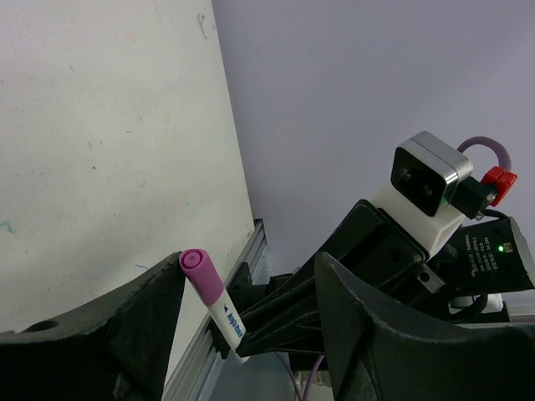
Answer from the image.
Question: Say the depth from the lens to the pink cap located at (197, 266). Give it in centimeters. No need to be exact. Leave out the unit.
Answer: 14

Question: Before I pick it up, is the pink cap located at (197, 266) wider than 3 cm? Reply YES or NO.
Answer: NO

